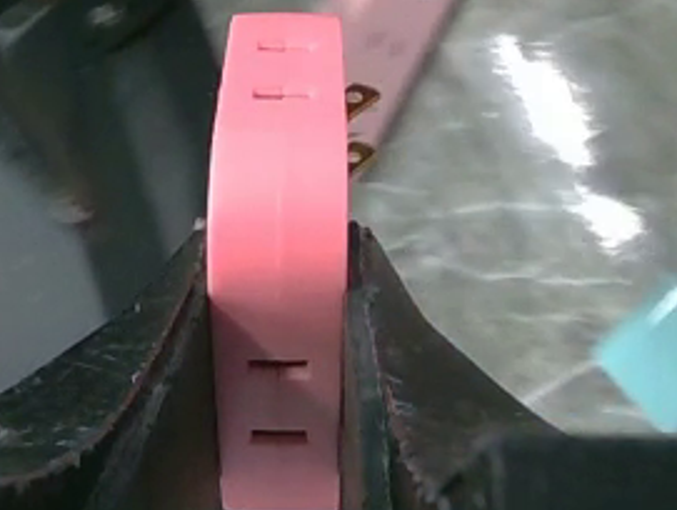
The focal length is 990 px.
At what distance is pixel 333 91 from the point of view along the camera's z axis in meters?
0.127

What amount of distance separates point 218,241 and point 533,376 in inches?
12.06

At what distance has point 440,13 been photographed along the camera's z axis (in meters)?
0.411

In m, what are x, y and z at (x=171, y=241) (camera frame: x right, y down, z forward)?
(-0.085, -0.008, 0.500)

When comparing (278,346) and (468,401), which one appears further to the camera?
(278,346)

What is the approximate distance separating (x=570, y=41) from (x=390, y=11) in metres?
0.074

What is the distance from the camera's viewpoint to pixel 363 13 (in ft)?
1.277

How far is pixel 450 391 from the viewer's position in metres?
0.088

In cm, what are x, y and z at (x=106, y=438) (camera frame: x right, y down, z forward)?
(-1.7, 1.3, 7.5)

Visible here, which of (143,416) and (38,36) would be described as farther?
(38,36)

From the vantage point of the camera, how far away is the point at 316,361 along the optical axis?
0.310 ft

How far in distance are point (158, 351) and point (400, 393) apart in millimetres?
25

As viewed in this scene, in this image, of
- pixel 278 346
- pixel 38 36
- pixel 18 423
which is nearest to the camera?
pixel 18 423

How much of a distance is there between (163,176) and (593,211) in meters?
0.223

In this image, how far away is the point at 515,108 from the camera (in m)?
0.404

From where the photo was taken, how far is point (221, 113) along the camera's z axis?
121 mm

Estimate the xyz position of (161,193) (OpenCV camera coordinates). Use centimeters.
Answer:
(-9.1, -3.2, 50.3)

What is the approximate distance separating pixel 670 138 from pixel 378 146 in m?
0.127

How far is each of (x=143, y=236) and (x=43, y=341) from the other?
96 millimetres

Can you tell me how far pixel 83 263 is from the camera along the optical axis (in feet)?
1.763

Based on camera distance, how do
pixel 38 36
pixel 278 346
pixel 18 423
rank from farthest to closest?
pixel 38 36, pixel 278 346, pixel 18 423

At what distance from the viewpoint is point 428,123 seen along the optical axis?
0.425 meters
